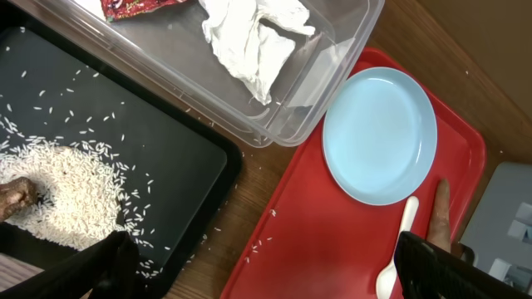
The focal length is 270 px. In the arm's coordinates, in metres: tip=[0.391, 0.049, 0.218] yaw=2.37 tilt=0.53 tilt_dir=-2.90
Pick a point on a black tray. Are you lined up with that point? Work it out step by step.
Black tray: at (192, 167)
Spot straight below the gripper: (207, 176)
Offset right in the picture: about -0.017 m
Offset up in the picture: about 0.010 m
Picture right, in the arm's axes = (cos(yaw), sin(yaw)) = (cos(2.37), sin(2.37)) = (-0.717, 0.697)
Picture up, in the arm's axes = (-sin(yaw), cos(yaw)) = (-0.697, -0.717)
Move = offset right * picture right + offset up * picture up = -0.017 * (-0.717, 0.697) + 0.010 * (-0.697, -0.717) = (0.005, -0.019) m
Goal = tip + move = (0.391, 0.049) + (0.005, -0.019) = (0.396, 0.030) m
Distance to move = sqrt(0.005^2 + (-0.019)^2) = 0.01965 m
Lined up (within 0.02 m)? 0.01965 < 0.02, so yes
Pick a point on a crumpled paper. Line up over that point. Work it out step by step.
Crumpled paper: at (253, 37)
Spot straight below the gripper: (207, 176)
Offset right in the picture: about 0.044 m
Offset up in the picture: about 0.151 m
Picture right, in the arm's axes = (cos(yaw), sin(yaw)) = (cos(2.37), sin(2.37)) = (-0.717, 0.697)
Picture up, in the arm's axes = (-sin(yaw), cos(yaw)) = (-0.697, -0.717)
Move = offset right * picture right + offset up * picture up = 0.044 * (-0.717, 0.697) + 0.151 * (-0.697, -0.717) = (-0.137, -0.078) m
Goal = tip + move = (0.391, 0.049) + (-0.137, -0.078) = (0.254, -0.029) m
Distance to move = sqrt((-0.137)^2 + (-0.078)^2) = 0.158 m
Lined up to begin with (within 0.02 m)? 0.158 >= 0.02, so no
